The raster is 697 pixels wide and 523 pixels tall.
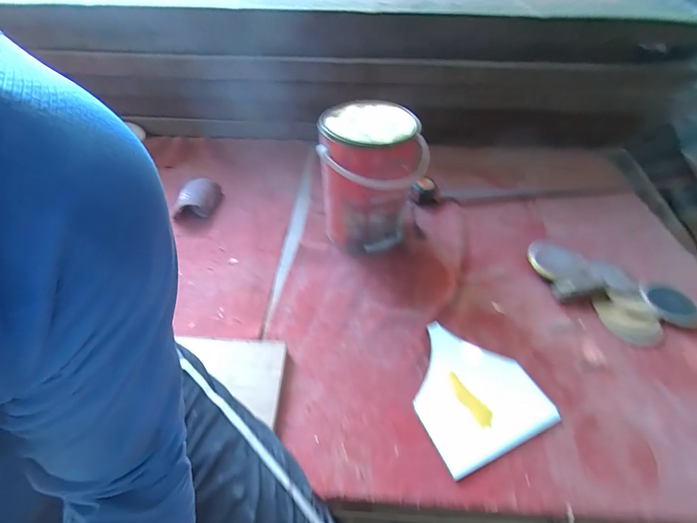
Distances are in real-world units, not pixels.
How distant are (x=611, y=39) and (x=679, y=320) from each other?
0.805 m

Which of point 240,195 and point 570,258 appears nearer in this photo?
point 570,258

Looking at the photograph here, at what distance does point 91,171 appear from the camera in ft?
0.398

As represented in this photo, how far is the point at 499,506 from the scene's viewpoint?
0.425 metres

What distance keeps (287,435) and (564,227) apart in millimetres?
743

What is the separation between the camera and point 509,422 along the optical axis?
482 mm

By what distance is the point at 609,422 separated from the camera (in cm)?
49.5

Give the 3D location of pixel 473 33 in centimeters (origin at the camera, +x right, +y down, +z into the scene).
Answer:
(31.6, -57.8, 86.7)

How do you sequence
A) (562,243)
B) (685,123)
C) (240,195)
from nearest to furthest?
(562,243)
(240,195)
(685,123)

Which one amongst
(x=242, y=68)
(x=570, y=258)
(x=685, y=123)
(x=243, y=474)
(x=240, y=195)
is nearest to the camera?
(x=243, y=474)

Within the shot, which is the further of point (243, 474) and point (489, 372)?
point (489, 372)

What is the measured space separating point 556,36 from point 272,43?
0.743 metres

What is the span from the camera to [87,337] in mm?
146

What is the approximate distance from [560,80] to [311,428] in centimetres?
103.9

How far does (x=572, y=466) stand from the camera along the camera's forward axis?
45.3 centimetres

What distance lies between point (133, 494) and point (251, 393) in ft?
0.779

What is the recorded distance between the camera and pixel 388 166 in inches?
22.87

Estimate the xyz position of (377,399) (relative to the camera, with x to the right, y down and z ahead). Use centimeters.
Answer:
(4.3, 20.4, 50.7)

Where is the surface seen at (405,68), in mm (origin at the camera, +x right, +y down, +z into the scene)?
(150, -511, 905)

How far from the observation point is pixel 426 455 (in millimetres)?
461

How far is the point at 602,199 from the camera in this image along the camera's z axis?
86.5cm

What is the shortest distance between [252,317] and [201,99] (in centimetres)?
79.3

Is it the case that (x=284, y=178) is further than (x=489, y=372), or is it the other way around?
(x=284, y=178)
